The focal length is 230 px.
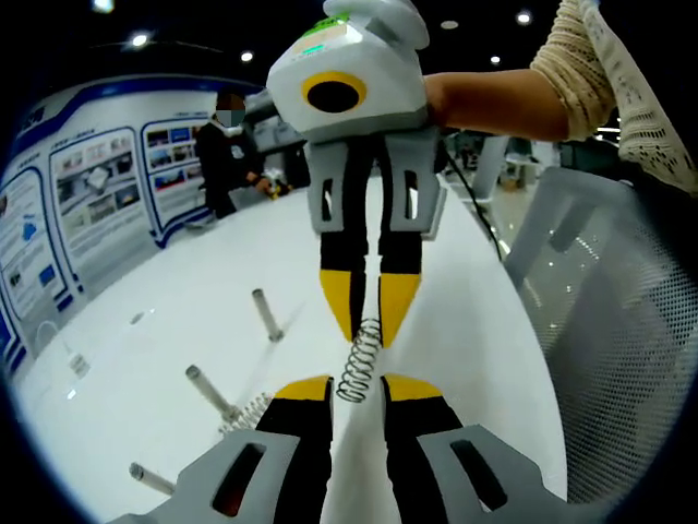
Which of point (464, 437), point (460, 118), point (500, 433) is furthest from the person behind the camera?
point (460, 118)

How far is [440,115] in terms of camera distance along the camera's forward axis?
131mm

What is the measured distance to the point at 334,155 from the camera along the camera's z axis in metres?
0.13

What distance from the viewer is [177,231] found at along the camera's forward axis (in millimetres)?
1785

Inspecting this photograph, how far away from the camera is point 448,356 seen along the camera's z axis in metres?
0.17

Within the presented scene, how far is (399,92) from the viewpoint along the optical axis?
80mm

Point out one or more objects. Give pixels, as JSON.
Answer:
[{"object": "small steel spring", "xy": [358, 360]}]

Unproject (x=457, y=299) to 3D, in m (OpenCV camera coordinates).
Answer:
(0.117, 0.035, 0.237)

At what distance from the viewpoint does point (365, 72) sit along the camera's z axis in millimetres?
69

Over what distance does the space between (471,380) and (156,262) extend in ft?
3.10

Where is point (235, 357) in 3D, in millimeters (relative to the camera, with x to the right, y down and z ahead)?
(-121, 92, 204)

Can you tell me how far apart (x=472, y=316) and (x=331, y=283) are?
0.16 meters

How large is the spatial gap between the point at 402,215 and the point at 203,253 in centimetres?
64.0

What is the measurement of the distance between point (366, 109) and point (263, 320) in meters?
0.20

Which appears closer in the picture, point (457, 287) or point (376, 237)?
point (457, 287)

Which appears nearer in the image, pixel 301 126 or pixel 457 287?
pixel 301 126

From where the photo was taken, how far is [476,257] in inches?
12.50

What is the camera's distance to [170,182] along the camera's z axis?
162.8 cm
